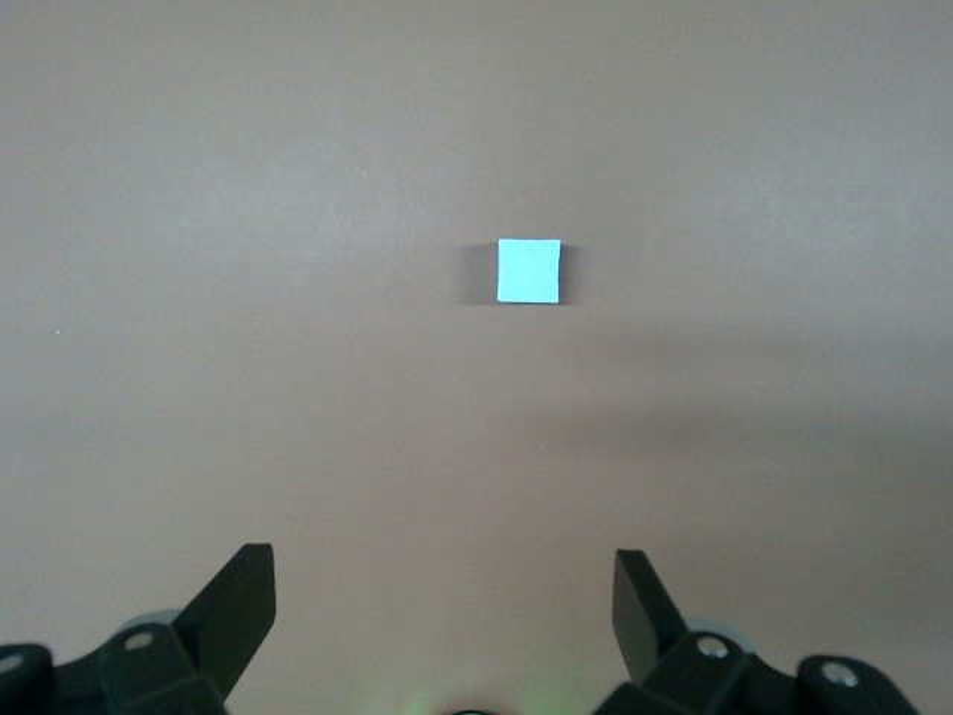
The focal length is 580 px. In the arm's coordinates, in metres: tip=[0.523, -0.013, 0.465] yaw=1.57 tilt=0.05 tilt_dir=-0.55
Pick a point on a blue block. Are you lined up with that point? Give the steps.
Blue block: at (527, 259)
Spot straight below the gripper: (483, 365)
Gap right in the picture ≈ 0.046 m
Gap up in the picture ≈ 0.109 m
Picture right, in the arm's axes = (cos(yaw), sin(yaw)) = (cos(1.57), sin(1.57)) = (0.001, 1.000)
Picture up, in the arm's axes = (-sin(yaw), cos(yaw)) = (-1.000, 0.001)
Move = gap right × picture right + gap up × picture up = 0.046 × (0.001, 1.000) + 0.109 × (-1.000, 0.001) = (-0.109, 0.046) m
Goal = tip + move = (0.523, -0.013) + (-0.109, 0.046) = (0.414, 0.033) m
Length of the move = √((-0.109)² + 0.046²) = 0.118 m
Lined up (within 0.02 m)? 0.118 ≥ 0.02, so no
